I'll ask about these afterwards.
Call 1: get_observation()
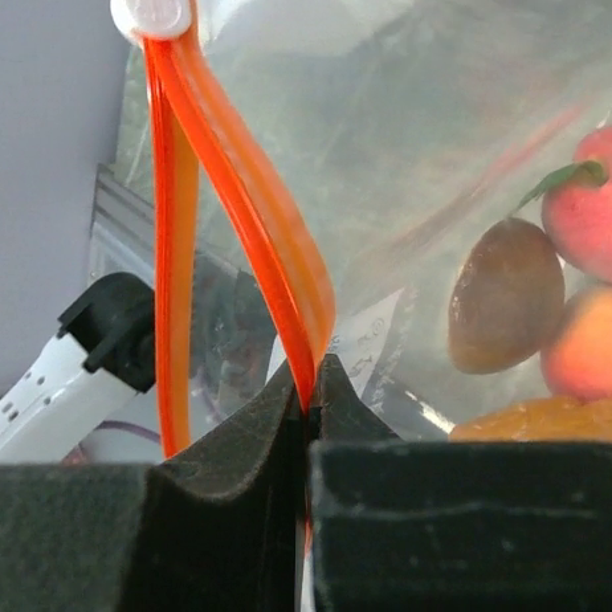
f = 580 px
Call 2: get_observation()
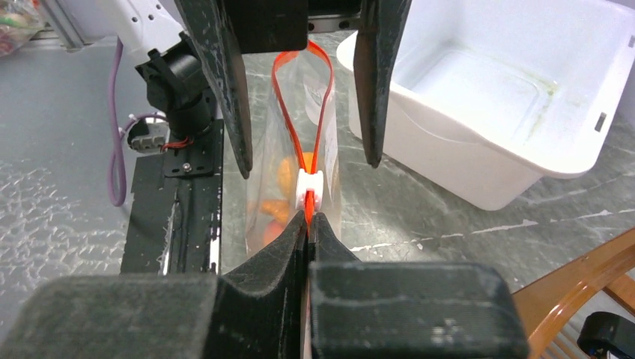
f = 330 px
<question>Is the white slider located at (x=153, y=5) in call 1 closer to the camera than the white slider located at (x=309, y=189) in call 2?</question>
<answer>yes</answer>
